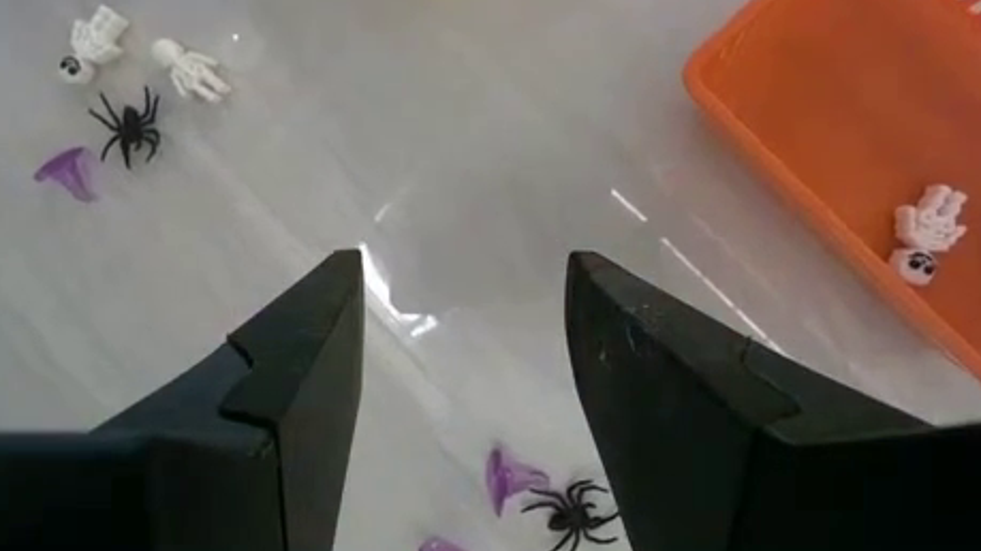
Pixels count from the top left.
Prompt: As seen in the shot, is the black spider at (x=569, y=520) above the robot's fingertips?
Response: no

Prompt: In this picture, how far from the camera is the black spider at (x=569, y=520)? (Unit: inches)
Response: 10.2 in

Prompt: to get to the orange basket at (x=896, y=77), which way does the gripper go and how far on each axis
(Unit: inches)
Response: right by 6.3 in / up by 0.1 in / forward by 5.9 in

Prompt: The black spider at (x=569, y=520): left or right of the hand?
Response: right

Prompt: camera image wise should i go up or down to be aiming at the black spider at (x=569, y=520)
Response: down

